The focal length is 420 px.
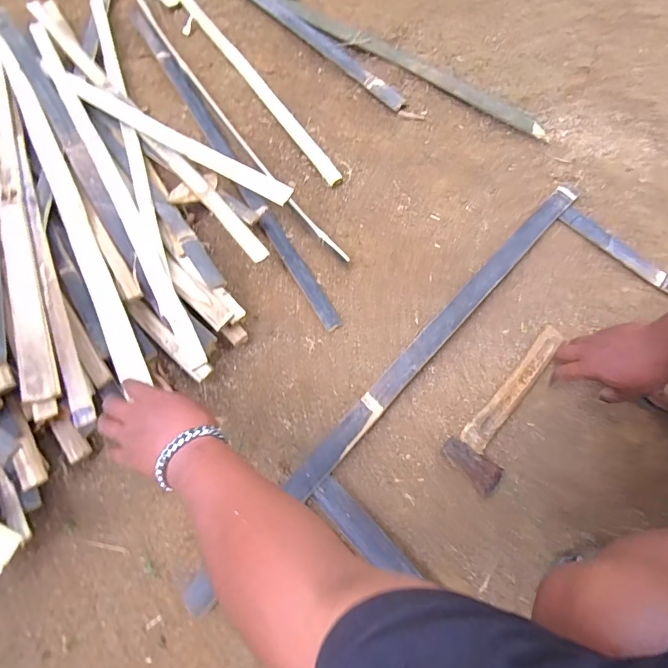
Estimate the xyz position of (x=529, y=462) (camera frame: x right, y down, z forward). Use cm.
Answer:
(28.5, 18.8, 60.9)

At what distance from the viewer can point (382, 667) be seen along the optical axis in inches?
7.85

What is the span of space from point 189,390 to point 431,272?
43.7cm

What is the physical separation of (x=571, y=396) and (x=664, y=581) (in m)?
0.435

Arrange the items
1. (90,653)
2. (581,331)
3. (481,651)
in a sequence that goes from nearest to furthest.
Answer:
(481,651) < (90,653) < (581,331)

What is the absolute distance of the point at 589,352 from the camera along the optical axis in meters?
0.529

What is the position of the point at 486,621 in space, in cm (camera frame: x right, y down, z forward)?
(7.3, 13.8, 20.0)

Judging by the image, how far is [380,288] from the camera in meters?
0.708

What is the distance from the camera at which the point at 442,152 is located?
2.629ft

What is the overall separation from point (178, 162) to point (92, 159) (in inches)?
5.88

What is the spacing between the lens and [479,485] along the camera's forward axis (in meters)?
0.582

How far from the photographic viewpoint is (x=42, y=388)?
1.666 ft

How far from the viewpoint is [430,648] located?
193 mm

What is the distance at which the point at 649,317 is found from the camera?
2.270 ft

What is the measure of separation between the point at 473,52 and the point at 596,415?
78.1 centimetres

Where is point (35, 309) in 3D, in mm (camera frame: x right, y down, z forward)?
(-402, -33, 563)

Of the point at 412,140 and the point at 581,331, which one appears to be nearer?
the point at 581,331

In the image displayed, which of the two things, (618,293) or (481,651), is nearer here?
(481,651)

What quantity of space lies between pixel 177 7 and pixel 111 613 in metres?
1.241

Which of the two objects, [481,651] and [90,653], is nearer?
[481,651]

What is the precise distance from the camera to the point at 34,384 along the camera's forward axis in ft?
1.669

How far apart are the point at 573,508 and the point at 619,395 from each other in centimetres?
18.4

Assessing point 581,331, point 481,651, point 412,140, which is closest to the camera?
point 481,651
